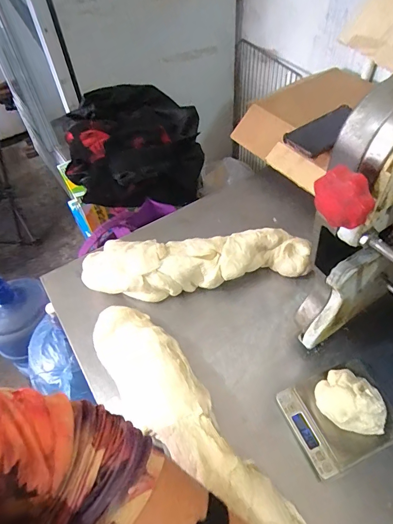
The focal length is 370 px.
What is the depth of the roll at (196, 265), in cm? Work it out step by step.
Endpoints: (81, 275), (310, 256)
Real span ≈ 36.3 cm
Span in the image = √((310 − 81)² + (275 − 256)²) = 230 px
Distance from the camera = focal length × real span ÷ span in the image = 370 × 36.3 ÷ 230 = 58.4 cm
